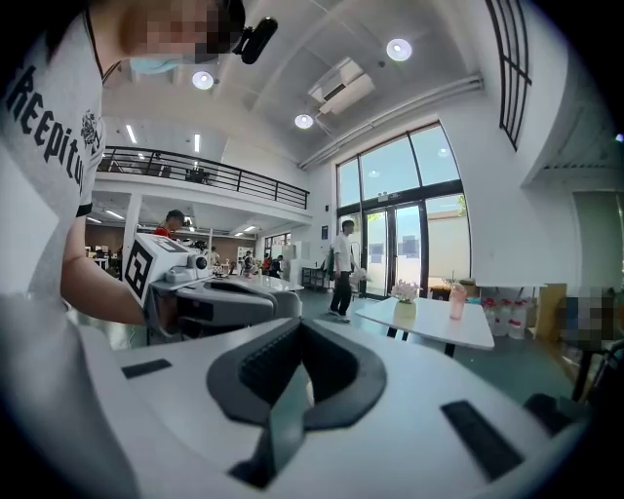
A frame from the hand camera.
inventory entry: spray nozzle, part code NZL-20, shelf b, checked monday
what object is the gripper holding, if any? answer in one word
nothing
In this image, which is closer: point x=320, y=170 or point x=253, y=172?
It looks like point x=253, y=172 is nearer.
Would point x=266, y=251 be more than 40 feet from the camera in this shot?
no
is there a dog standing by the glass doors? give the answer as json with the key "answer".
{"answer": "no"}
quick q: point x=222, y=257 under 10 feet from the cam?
no
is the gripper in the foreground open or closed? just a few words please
closed at the tips
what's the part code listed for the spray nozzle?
the part code is NZL-20.
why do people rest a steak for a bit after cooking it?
resting helps the meat hold on to its juices when you cut it.
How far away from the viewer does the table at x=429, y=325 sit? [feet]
I'd say 1.8 feet.
